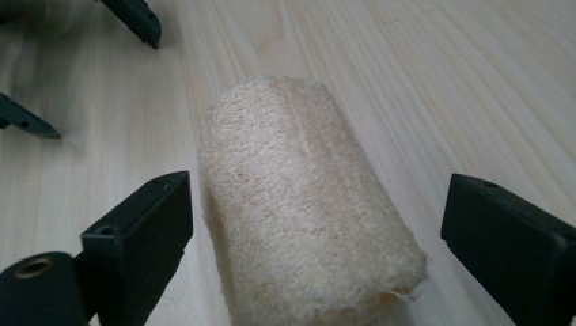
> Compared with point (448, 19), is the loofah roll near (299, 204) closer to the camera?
Yep
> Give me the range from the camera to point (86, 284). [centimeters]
5.9 cm
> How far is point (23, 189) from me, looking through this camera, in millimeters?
156 mm
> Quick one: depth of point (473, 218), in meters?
0.079 m
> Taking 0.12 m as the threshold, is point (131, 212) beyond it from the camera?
Nope
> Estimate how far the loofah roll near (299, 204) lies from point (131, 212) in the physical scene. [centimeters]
4.1 cm
